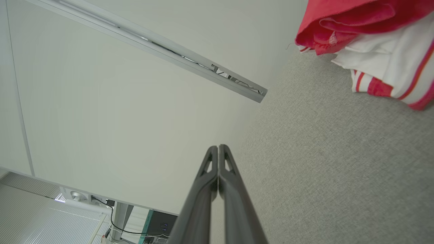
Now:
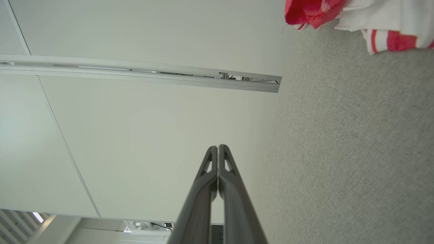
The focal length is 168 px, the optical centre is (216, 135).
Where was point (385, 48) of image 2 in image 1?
[365, 90]
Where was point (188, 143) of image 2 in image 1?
[158, 123]
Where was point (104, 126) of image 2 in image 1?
[68, 78]
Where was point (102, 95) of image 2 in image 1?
[78, 43]
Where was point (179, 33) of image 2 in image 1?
[184, 11]
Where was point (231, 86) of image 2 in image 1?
[218, 82]
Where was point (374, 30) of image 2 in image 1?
[362, 73]
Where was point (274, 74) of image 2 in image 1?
[260, 84]
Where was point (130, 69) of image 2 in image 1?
[118, 26]
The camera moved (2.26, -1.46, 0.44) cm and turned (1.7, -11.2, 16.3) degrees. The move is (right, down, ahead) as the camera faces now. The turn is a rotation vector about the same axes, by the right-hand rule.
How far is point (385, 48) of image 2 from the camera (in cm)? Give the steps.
In image 1: (365, 90)
Lens distortion: too large to triangulate
Estimated depth ≈ 13.3 cm
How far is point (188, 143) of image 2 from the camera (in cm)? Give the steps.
In image 1: (158, 123)
Lens distortion: small
Corrected for the turn = (158, 123) rotated by (-1.7, 11.2, -16.3) degrees = (192, 140)
Parallax in x = 192 - 188 = 4 px, too small to triangulate
Estimated depth ≈ 83.8 cm
